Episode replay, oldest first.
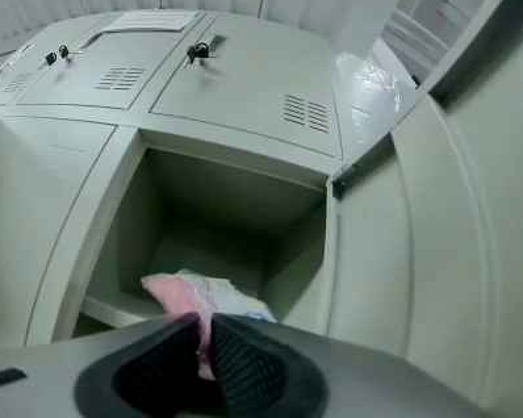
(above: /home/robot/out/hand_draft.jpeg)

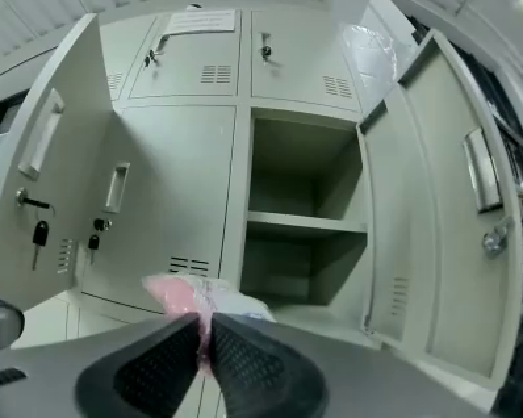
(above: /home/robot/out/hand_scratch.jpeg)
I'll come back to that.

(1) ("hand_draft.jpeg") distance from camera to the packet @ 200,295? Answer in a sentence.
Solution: Along the camera's viewing axis, the packet @ 200,295 is 11.8 centimeters out.
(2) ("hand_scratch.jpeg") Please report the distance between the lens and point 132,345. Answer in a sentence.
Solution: The estimated depth of point 132,345 from the camera is 5.1 centimeters.
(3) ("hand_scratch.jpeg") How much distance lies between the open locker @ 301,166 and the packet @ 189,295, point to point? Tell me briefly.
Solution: Straight-line distance, the open locker @ 301,166 to the packet @ 189,295: 63.7 centimeters.
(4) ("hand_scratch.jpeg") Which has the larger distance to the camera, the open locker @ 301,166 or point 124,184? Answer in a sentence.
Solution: Out of the open locker @ 301,166 and point 124,184, the one further from the camera is the open locker @ 301,166.
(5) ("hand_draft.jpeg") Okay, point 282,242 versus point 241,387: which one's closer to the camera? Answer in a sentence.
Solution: Of point 282,242 and point 241,387, the shallower in depth is point 241,387.
